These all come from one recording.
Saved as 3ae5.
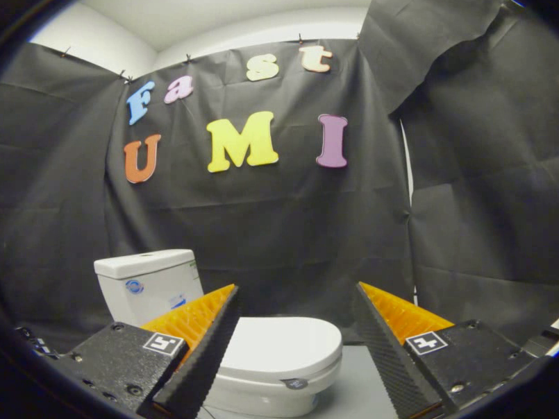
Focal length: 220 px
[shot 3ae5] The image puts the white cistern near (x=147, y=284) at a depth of 19.8 in.
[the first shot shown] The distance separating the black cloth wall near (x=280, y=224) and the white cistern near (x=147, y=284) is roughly 30.1 in.
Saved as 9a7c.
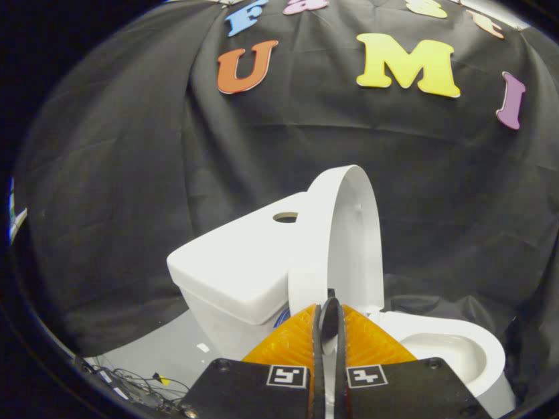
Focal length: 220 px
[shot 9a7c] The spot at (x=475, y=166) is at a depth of 22.7 in.
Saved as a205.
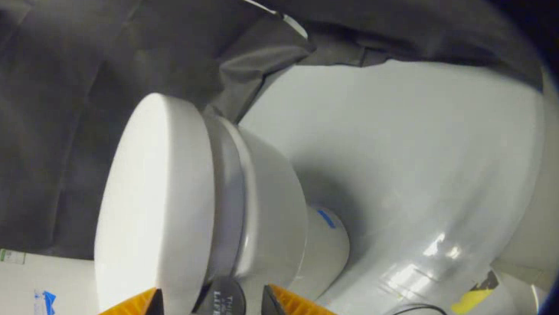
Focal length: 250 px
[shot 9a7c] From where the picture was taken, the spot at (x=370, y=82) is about 25.3 in away.
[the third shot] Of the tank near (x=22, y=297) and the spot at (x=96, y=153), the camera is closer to the tank near (x=22, y=297).
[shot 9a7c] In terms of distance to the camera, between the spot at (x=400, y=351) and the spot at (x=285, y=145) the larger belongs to the spot at (x=285, y=145).
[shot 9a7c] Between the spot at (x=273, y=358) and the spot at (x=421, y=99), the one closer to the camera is the spot at (x=273, y=358).
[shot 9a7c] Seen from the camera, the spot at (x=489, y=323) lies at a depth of 22.5 in.
